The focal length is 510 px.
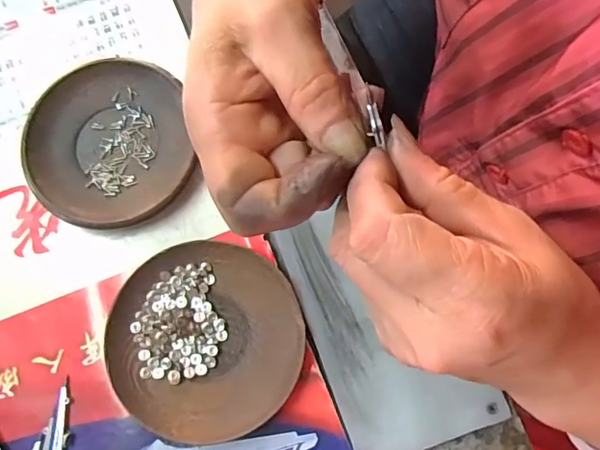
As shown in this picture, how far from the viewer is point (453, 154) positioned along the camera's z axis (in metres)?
0.290

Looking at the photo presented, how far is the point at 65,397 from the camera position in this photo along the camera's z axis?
12.10 inches

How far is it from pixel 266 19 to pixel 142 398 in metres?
0.230

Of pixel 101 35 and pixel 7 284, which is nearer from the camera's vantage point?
pixel 7 284

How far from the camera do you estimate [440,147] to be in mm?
294

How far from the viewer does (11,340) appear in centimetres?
31.8

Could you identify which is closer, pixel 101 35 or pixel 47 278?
pixel 47 278

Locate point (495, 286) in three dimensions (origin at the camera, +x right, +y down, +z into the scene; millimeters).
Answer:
(57, 18, 147)

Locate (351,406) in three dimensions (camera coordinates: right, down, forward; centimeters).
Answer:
(3.0, 10.8, 30.0)

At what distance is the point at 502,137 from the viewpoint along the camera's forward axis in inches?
9.19

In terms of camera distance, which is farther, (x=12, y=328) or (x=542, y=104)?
(x=12, y=328)

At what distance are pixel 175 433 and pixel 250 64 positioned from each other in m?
0.215

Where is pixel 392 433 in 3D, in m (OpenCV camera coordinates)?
(0.054, 0.121, 0.294)

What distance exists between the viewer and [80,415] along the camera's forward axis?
0.305 m

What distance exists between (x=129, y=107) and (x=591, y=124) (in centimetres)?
27.8

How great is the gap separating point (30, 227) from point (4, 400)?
0.356 ft

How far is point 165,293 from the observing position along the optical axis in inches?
12.21

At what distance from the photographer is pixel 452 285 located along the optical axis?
14.8 centimetres

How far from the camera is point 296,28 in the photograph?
0.172 meters

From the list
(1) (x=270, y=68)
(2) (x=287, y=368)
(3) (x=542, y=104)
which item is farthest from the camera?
(2) (x=287, y=368)

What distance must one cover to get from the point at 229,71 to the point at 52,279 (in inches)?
8.55

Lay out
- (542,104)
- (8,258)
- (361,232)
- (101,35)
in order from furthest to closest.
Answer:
(101,35) → (8,258) → (542,104) → (361,232)

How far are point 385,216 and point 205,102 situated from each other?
7.5 cm
